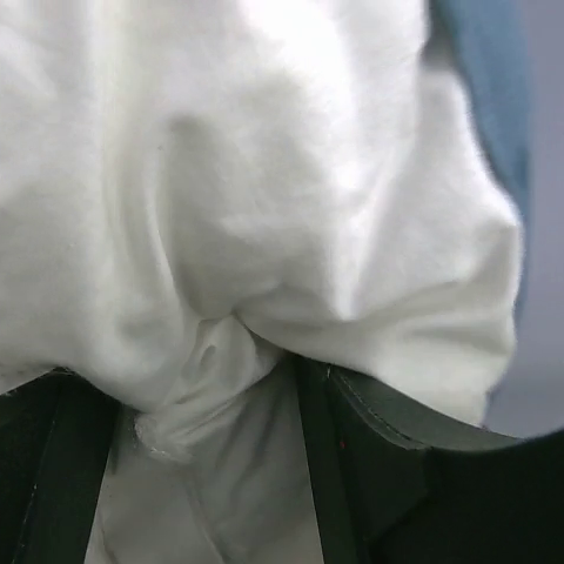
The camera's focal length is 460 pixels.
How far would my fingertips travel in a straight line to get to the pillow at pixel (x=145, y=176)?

about 0.07 metres

